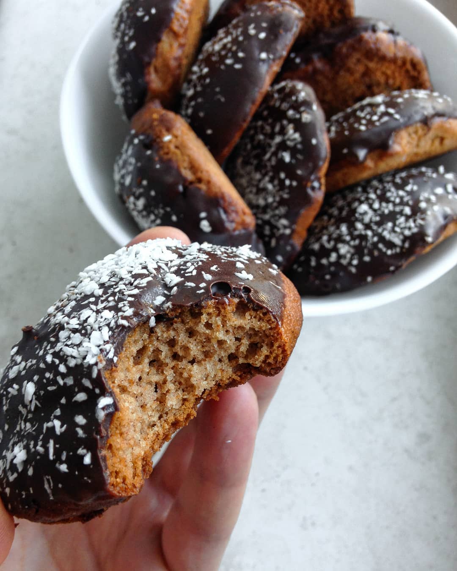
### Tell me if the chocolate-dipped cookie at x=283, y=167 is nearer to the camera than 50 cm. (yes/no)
yes

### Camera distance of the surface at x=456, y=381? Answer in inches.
~12.8 in

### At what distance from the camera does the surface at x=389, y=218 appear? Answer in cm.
~28.5 cm

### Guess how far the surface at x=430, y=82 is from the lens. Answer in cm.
~31.6 cm

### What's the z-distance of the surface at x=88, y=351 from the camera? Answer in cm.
~21.4 cm

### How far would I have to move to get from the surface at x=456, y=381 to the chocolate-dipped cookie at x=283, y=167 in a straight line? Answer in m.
~0.112 m

